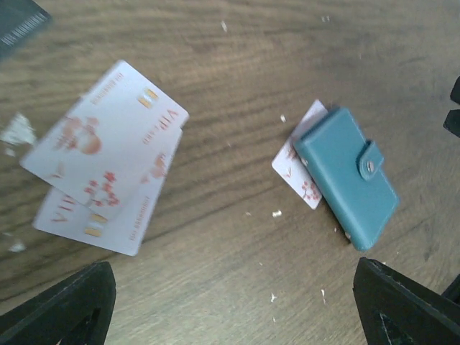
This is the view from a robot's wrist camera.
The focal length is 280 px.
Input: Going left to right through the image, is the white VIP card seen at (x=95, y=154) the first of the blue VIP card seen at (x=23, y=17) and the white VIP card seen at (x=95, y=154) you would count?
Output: no
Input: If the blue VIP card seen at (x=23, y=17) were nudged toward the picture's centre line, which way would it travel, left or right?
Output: right
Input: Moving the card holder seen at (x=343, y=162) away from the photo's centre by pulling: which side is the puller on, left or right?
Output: right
